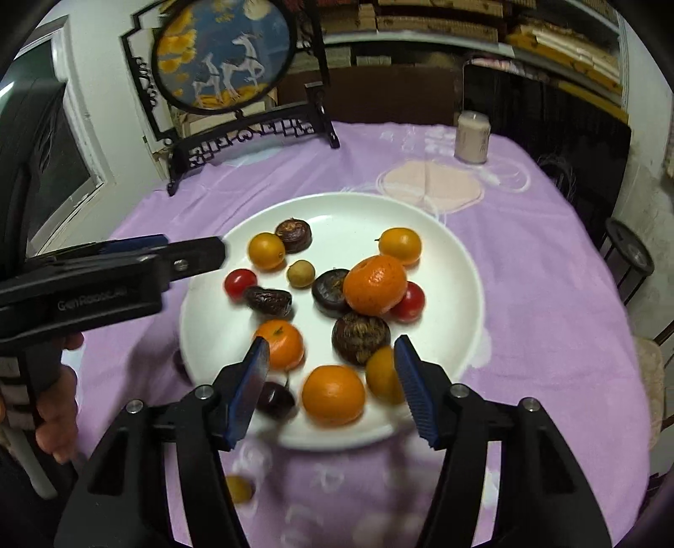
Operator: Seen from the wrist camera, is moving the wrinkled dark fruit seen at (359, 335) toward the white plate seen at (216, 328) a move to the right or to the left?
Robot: left
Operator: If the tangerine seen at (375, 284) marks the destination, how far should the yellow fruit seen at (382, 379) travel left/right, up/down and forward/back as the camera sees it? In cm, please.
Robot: 0.2 cm left, then 5.5 cm up, then 2.2 cm forward
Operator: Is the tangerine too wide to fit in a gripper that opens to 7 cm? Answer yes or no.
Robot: no
